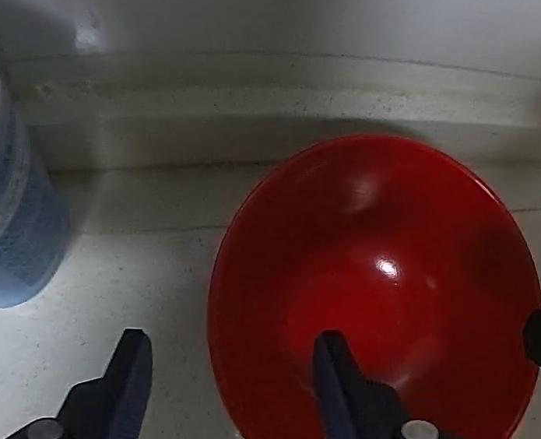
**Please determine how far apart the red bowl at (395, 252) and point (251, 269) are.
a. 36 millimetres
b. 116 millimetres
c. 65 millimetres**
c

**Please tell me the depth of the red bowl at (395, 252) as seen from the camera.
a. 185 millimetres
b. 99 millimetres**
a

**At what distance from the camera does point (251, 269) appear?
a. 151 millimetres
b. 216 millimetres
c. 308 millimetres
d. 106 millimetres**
a

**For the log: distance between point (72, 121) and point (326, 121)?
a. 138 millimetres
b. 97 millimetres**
b

